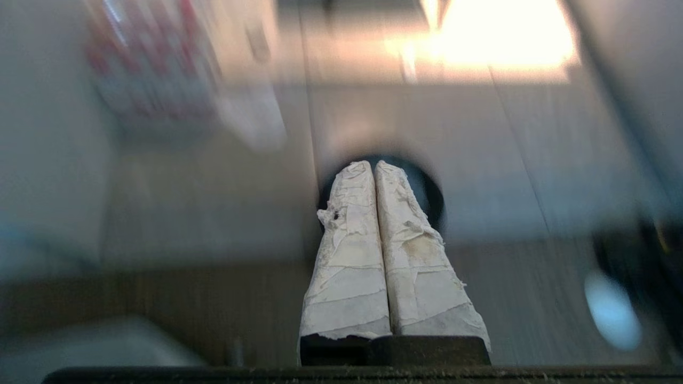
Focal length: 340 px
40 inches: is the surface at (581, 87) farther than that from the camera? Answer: yes
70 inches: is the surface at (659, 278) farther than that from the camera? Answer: no
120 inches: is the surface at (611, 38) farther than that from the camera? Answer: no
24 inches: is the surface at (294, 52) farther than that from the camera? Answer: yes
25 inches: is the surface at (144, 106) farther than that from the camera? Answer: yes
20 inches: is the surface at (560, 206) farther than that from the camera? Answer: yes
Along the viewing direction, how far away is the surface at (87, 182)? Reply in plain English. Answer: About 29.8 inches.
